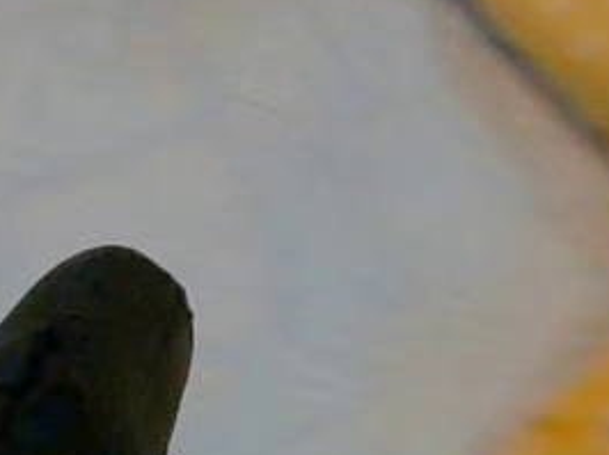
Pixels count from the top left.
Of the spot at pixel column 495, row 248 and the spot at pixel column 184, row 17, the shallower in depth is the spot at pixel column 495, row 248.
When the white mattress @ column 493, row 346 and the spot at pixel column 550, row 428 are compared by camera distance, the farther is the white mattress @ column 493, row 346.
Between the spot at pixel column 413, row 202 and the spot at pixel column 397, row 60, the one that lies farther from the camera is the spot at pixel column 397, row 60.
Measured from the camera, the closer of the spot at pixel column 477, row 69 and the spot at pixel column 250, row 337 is the spot at pixel column 250, row 337.
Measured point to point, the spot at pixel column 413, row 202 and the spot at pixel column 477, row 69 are 66 mm apart.
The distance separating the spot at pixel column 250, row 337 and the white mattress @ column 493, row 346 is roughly 68 mm.
